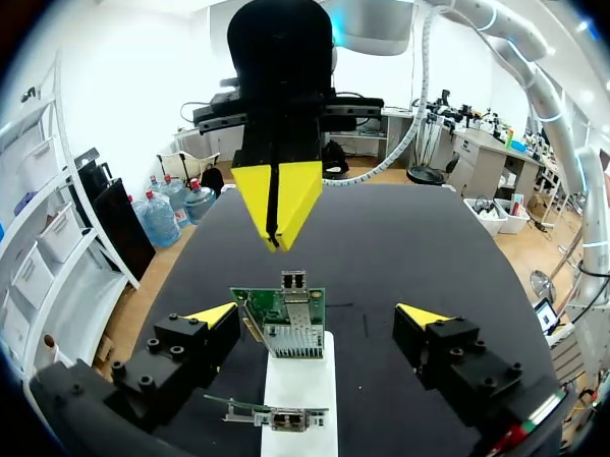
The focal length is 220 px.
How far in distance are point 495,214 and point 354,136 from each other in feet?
5.75

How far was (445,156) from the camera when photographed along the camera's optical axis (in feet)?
5.78

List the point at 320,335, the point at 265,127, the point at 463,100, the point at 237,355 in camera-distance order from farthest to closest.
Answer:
the point at 463,100 > the point at 237,355 > the point at 320,335 > the point at 265,127

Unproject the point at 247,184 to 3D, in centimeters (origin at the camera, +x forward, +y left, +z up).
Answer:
(10.2, 2.8, 2.1)

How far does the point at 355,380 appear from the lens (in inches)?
7.82

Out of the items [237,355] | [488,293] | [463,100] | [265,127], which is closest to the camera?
[265,127]

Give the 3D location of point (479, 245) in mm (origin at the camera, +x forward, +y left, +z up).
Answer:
(346, -371, -37)

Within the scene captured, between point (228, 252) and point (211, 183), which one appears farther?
point (211, 183)

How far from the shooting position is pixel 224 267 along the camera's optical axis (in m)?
0.36

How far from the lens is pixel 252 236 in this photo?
1.374 ft

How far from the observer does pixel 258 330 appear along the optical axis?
0.17m

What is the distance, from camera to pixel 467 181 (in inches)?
55.85

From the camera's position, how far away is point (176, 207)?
163.1 centimetres

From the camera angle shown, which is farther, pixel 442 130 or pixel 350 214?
pixel 442 130

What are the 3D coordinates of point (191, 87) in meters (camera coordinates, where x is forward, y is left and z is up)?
(2.218, 1.620, 1.979)

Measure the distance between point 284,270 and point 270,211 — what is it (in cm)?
25.7

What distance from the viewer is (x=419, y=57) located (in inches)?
69.68

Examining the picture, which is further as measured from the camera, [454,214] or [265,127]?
[454,214]

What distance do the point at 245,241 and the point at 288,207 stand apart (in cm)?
33.3

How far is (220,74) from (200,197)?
2.04 meters

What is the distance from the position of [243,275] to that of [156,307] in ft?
0.57

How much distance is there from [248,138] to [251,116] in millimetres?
28

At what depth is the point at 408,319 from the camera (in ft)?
0.28
